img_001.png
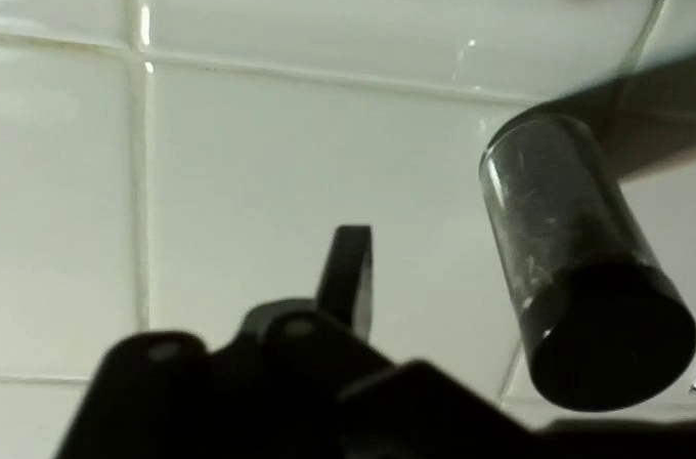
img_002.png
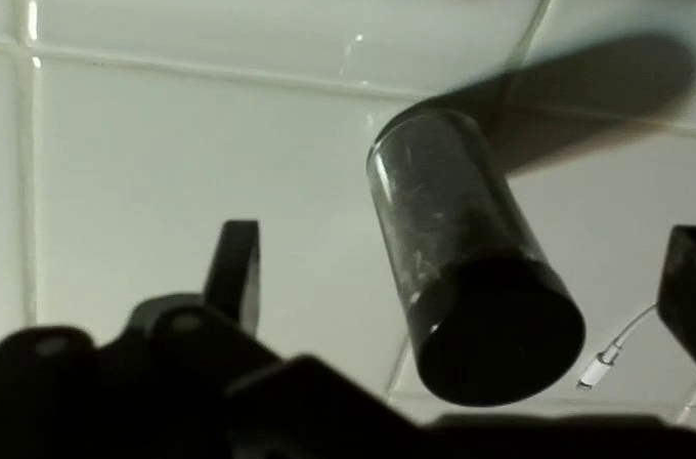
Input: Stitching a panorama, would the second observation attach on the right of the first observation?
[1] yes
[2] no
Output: [1]
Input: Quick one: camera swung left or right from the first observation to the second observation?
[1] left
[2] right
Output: [2]
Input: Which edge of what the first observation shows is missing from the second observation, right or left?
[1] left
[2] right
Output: [1]
